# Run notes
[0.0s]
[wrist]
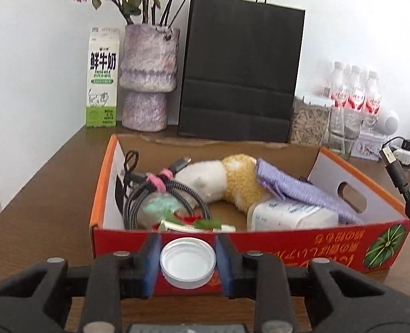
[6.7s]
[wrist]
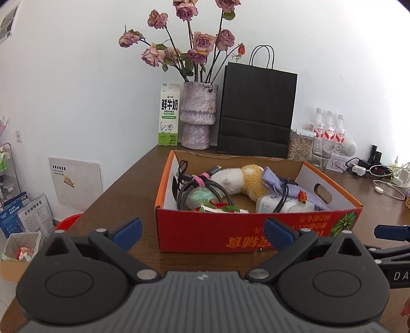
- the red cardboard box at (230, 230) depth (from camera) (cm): 22
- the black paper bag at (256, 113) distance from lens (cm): 62
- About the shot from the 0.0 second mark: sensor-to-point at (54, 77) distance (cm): 72
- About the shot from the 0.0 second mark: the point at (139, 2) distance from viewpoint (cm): 58
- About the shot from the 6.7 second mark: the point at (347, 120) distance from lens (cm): 68
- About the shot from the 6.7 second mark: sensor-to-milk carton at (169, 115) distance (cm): 67
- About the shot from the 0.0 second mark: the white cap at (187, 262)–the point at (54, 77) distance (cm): 76
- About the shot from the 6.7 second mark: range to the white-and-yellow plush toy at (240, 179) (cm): 37
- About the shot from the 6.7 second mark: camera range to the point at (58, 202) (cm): 102
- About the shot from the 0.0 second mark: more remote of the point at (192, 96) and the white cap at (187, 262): point at (192, 96)
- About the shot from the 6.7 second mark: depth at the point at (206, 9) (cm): 58
